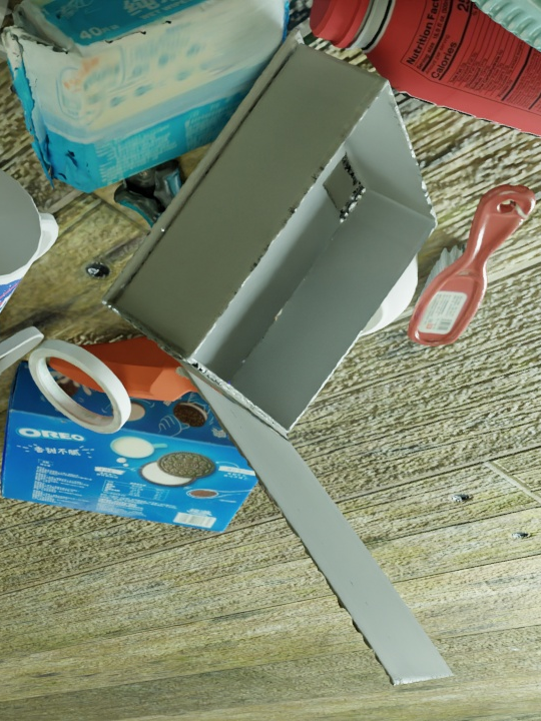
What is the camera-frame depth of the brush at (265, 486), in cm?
67.3
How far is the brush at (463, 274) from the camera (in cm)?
60.6
